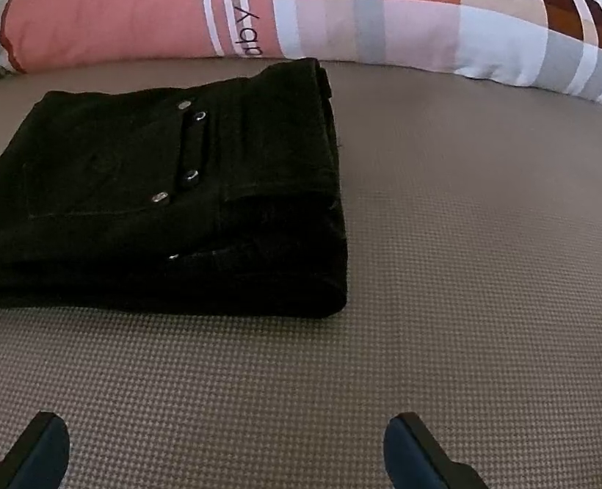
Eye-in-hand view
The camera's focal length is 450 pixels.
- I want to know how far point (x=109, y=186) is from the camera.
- Looks like 26.1 centimetres.
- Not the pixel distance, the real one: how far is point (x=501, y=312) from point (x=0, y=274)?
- Somewhere around 28.4 centimetres.
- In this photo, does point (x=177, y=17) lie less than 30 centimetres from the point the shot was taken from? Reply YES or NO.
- NO
